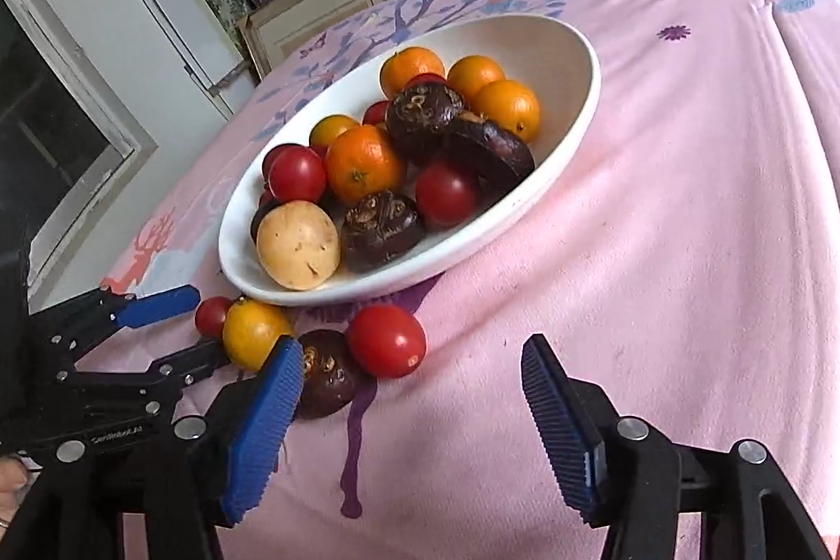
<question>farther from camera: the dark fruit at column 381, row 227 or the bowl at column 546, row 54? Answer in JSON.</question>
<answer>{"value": "bowl"}</answer>
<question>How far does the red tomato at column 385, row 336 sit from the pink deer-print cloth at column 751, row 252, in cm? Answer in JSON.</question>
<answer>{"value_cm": 14.5}</answer>
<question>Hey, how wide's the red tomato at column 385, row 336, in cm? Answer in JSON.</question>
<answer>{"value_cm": 3.1}</answer>
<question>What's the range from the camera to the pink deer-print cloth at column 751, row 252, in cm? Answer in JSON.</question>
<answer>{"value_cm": 12.8}</answer>
